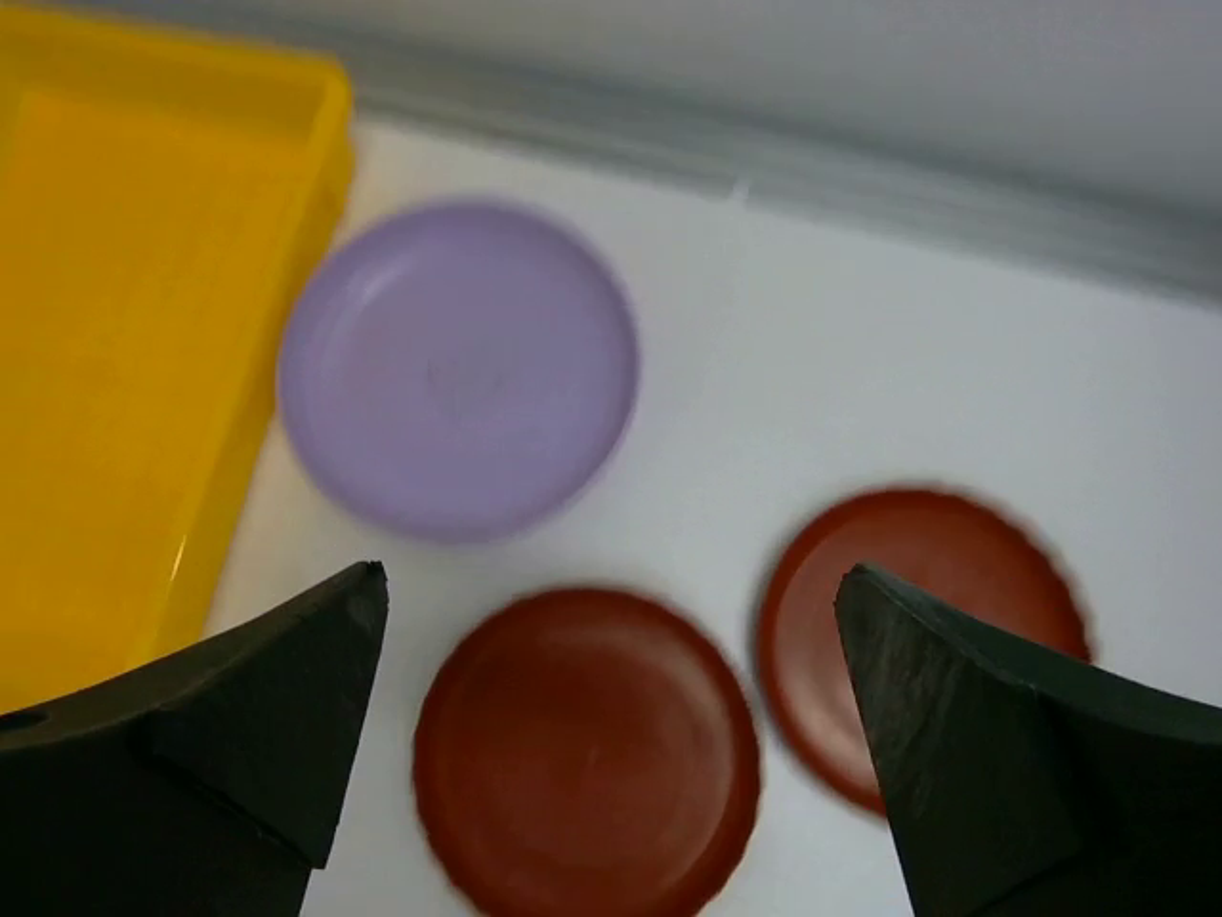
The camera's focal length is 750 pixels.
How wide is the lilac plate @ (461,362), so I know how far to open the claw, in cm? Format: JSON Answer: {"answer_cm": 20.1}
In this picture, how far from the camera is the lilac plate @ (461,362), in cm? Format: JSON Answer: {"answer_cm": 44.6}
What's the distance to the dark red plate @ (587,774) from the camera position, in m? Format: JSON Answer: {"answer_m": 0.386}
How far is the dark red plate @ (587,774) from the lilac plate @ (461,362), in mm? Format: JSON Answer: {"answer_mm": 242}
